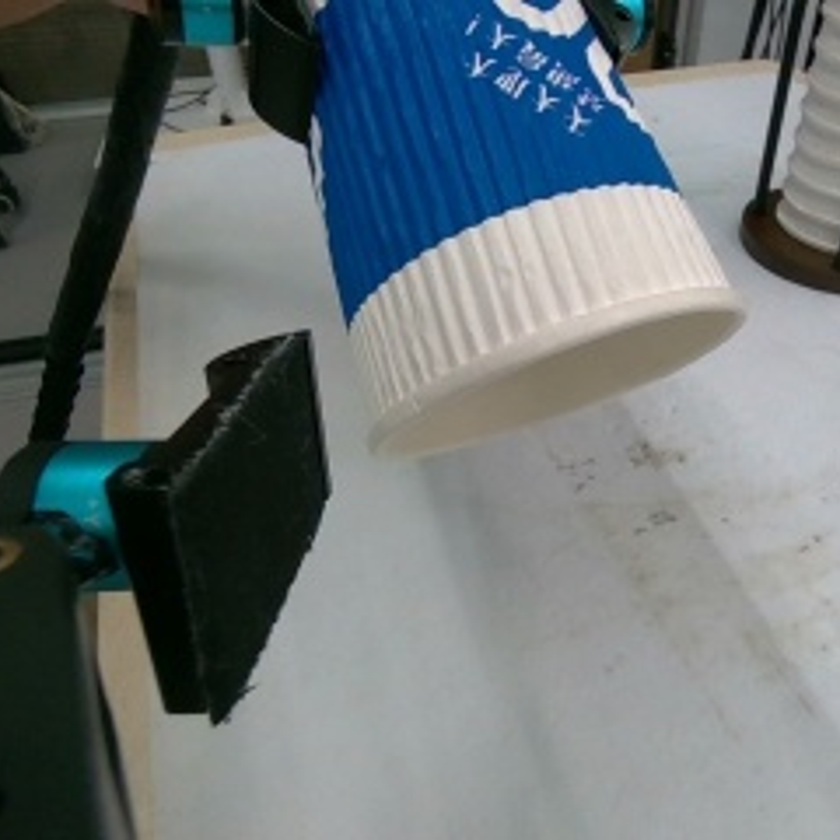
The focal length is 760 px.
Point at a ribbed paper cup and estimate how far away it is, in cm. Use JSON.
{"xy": [533, 288], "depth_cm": 10.9}
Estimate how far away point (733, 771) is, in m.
0.192
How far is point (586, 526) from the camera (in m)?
0.254
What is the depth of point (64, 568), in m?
0.065
